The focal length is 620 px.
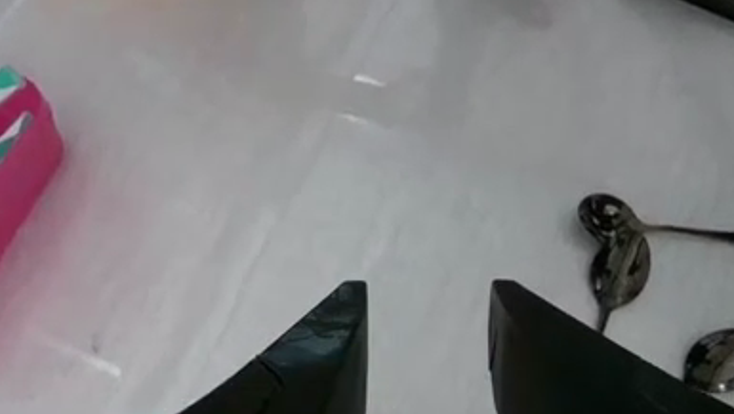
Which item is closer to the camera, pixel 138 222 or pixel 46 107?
pixel 46 107

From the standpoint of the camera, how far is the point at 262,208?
0.426 meters

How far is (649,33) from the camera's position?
50.2 centimetres

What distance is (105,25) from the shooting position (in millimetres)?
454

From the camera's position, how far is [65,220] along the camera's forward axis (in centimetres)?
41.0

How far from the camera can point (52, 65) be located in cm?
44.1

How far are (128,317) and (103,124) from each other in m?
0.137

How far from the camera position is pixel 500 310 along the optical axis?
9.7 centimetres

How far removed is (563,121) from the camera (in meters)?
0.470

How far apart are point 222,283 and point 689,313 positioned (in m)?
0.325

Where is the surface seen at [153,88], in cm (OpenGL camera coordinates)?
(-15.4, 8.5, -44.4)

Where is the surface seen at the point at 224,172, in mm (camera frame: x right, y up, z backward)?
(-100, 24, -430)

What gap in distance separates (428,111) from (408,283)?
0.427ft

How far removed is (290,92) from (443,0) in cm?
14.6

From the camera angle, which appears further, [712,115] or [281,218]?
[712,115]

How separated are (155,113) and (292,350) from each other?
39.6 centimetres

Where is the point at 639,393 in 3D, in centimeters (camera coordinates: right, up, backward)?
(2.9, -2.0, -6.5)

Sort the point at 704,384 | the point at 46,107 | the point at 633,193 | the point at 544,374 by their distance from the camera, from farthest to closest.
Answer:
1. the point at 633,193
2. the point at 704,384
3. the point at 46,107
4. the point at 544,374

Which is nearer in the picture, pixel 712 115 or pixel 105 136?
pixel 105 136

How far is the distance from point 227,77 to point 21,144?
5.78 inches

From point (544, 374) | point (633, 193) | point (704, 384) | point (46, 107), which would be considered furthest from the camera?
point (633, 193)

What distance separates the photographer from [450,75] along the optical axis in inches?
18.56

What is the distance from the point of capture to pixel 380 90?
1.514 ft
